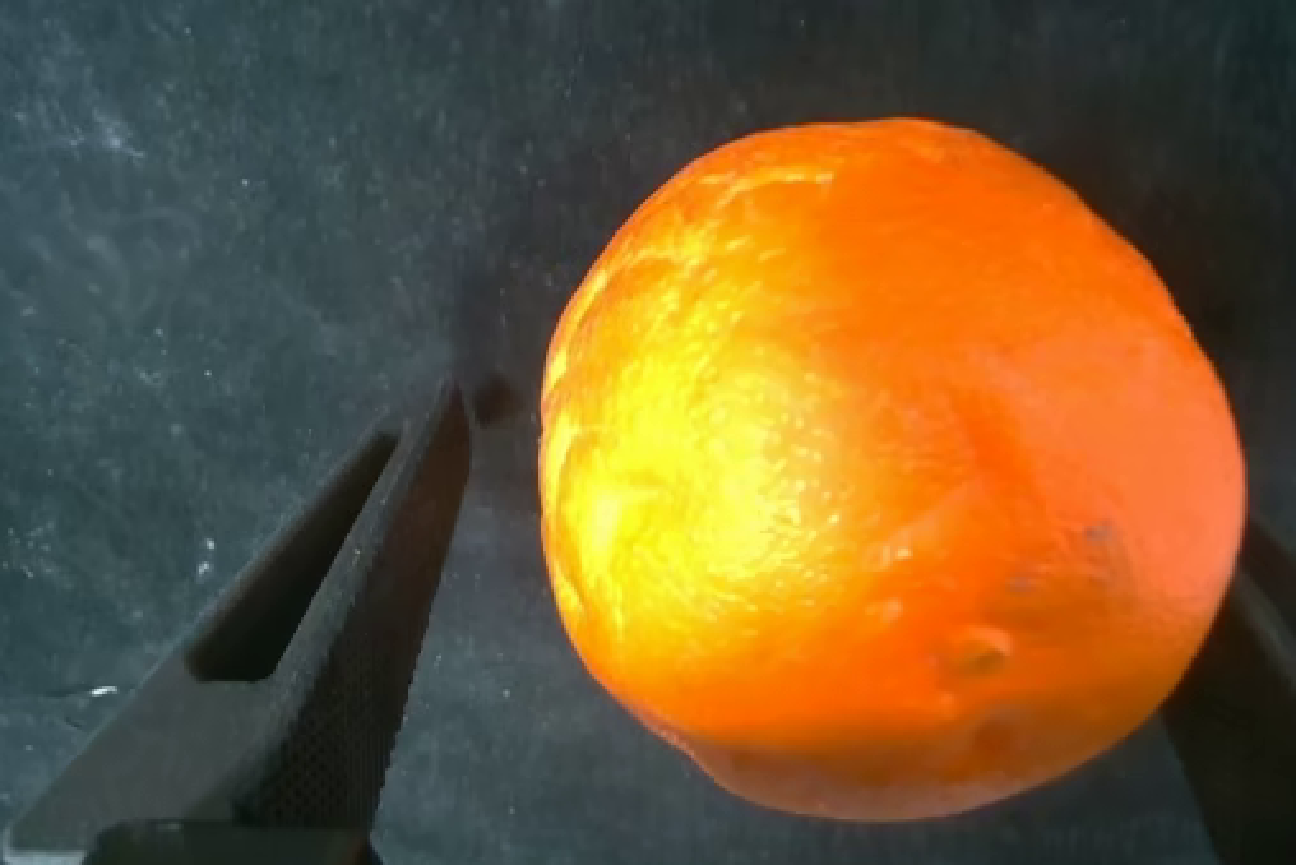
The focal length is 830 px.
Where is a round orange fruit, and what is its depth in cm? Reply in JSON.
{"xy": [894, 493], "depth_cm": 6.2}
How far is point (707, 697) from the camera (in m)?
0.07
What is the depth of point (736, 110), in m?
0.11
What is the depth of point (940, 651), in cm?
6.4
